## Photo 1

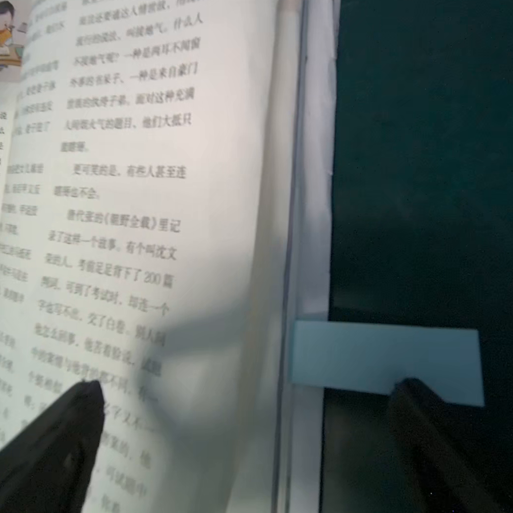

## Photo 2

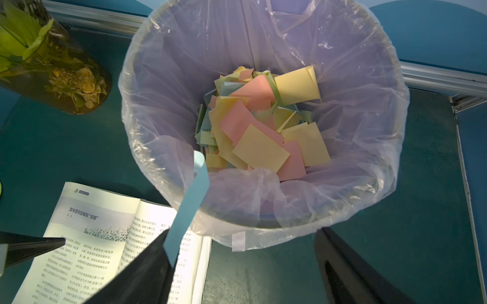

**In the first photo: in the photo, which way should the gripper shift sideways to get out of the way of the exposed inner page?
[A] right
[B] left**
A

